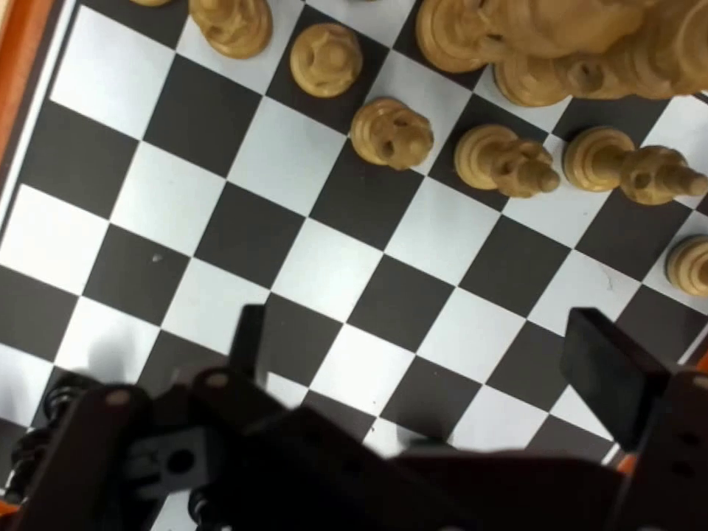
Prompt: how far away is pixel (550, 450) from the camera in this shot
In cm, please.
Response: 29.4cm.

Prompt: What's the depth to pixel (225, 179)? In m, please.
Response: 0.235m.

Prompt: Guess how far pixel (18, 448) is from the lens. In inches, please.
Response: 8.5in.

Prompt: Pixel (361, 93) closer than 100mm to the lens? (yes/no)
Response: No.

